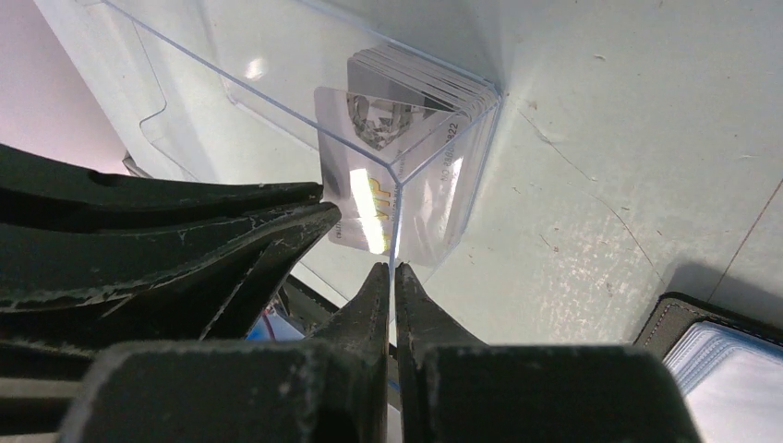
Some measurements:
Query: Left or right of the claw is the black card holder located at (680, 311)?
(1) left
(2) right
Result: 2
